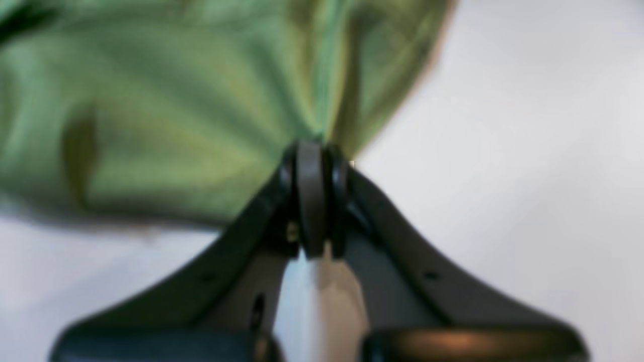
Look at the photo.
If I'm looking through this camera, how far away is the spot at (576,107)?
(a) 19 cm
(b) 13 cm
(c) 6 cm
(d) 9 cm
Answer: b
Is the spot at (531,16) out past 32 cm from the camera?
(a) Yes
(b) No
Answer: b
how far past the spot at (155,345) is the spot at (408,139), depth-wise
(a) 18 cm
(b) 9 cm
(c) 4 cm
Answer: b
